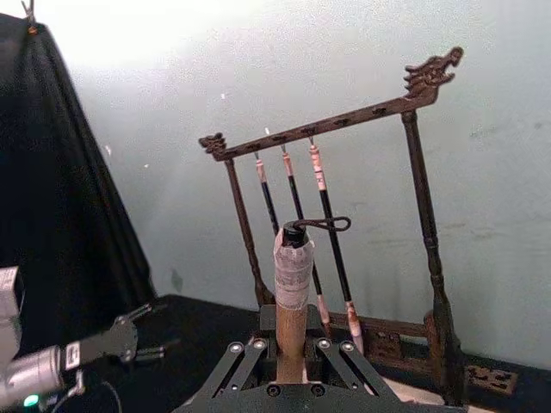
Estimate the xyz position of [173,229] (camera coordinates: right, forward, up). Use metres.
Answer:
(-0.260, 0.882, -0.059)

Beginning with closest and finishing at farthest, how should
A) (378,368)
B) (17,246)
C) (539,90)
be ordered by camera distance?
(539,90)
(378,368)
(17,246)

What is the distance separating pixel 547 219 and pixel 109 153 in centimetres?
101.0

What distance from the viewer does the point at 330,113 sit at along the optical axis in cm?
48.7

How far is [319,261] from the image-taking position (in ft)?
1.920

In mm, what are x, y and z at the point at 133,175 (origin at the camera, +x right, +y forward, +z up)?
(-390, 938, 88)

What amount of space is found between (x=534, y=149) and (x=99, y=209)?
101.2 centimetres

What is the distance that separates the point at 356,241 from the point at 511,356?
240 millimetres

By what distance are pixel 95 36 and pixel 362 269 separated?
33.53 inches

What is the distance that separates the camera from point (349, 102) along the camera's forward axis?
1.520ft

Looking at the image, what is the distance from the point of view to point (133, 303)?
1017mm

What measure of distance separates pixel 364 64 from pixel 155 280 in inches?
34.70

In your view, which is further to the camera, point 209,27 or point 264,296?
point 209,27

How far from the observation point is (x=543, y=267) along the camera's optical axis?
37.2cm

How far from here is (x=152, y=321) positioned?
847 mm

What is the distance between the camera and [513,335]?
414 millimetres

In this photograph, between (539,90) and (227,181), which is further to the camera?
(227,181)

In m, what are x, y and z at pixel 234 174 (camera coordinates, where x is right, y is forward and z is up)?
(-0.055, 0.478, 0.046)

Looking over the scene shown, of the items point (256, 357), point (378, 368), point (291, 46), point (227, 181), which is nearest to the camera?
point (256, 357)

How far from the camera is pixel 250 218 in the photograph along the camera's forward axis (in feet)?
2.193

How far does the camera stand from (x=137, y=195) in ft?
3.132

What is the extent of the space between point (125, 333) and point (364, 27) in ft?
1.703

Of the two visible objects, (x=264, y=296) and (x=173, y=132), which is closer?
(x=264, y=296)
